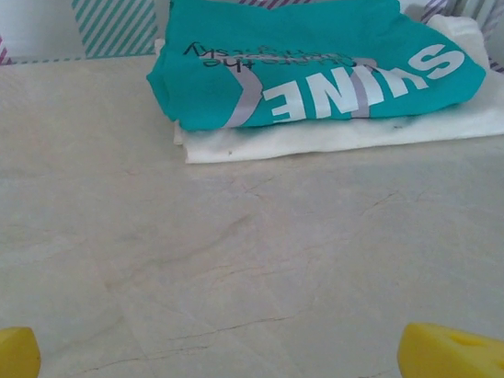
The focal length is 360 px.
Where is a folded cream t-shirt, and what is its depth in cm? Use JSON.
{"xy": [336, 138], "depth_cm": 26.0}
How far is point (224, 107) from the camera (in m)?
0.243
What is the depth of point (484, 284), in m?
0.189
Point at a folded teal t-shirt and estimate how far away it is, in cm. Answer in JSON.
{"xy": [317, 64], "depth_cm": 24.9}
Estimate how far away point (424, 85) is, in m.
0.248
